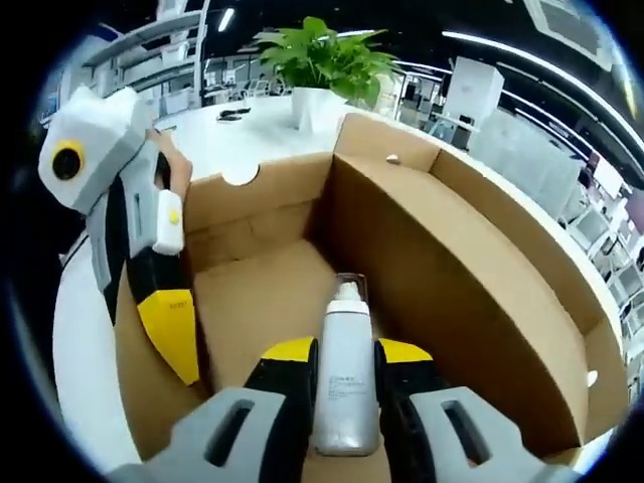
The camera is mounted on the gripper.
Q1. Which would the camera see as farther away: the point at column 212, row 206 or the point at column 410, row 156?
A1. point at column 410, row 156

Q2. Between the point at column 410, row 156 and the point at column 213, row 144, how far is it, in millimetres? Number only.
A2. 458

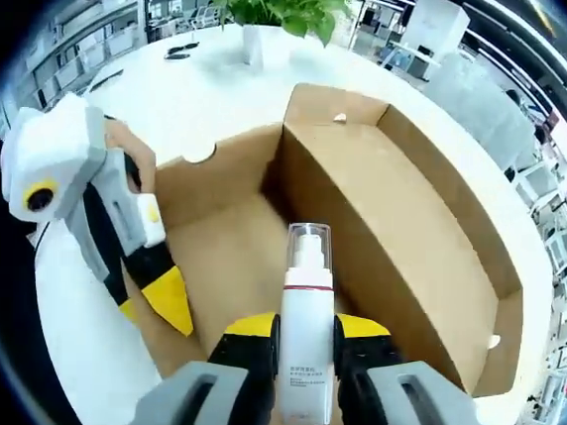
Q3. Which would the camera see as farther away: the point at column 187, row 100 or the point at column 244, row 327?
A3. point at column 187, row 100

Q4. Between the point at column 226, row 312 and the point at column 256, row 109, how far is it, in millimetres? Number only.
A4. 321

